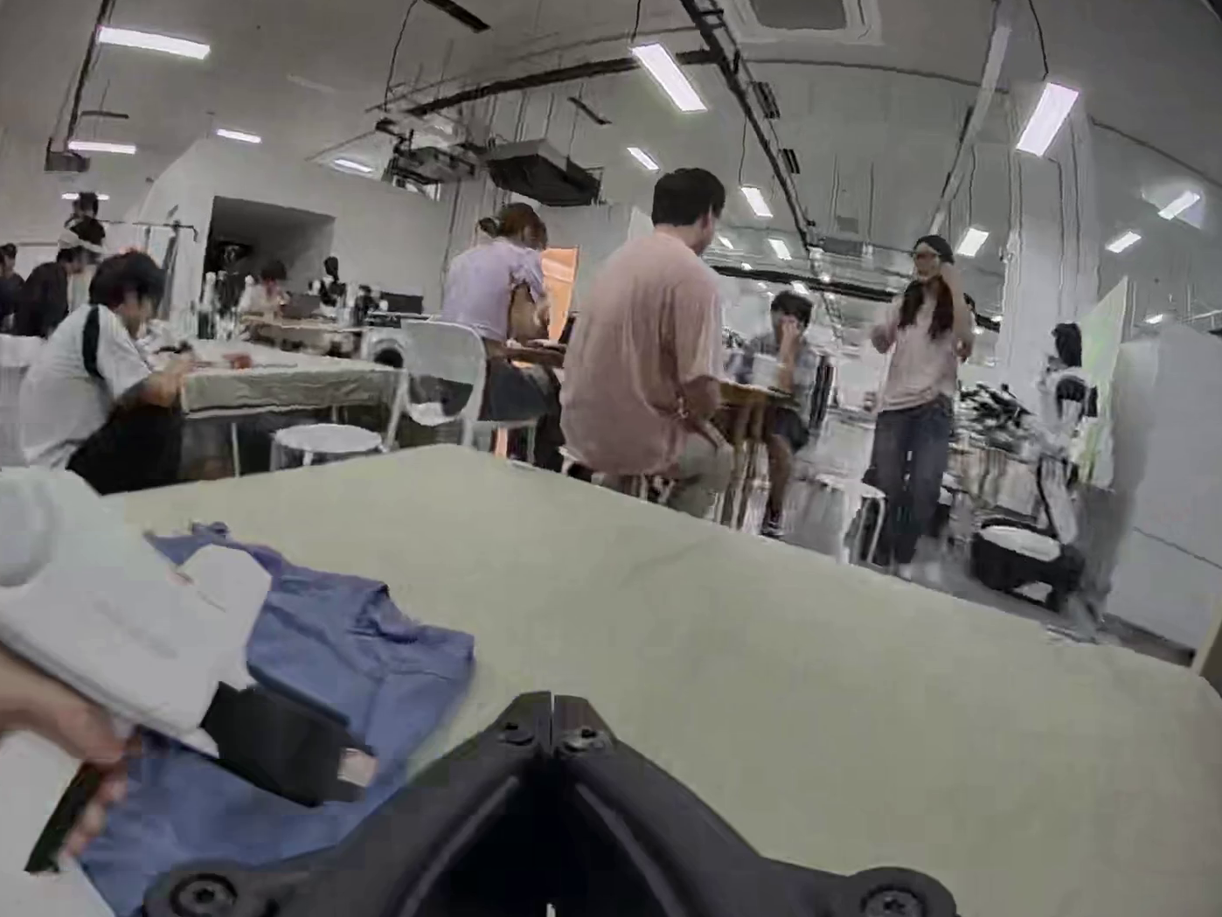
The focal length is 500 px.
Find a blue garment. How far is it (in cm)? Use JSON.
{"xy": [330, 635], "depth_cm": 41.4}
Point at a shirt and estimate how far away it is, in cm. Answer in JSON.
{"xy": [651, 323], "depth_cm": 127.0}
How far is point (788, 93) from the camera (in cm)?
489.5
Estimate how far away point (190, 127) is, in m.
4.075
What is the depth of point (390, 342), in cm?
261.2
